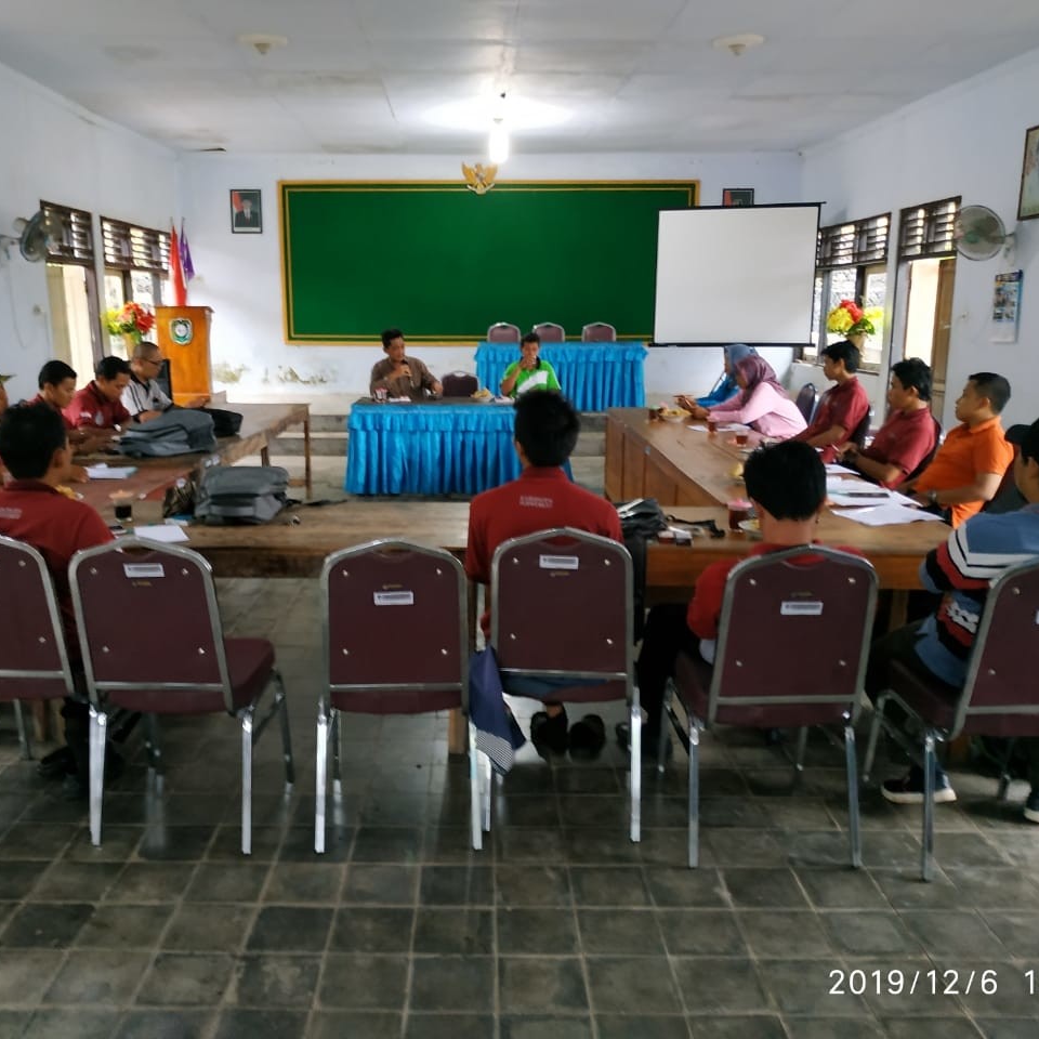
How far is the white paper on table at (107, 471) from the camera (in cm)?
409.8
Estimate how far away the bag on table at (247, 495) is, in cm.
303.3
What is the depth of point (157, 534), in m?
2.880
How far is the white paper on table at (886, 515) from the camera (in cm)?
316.4
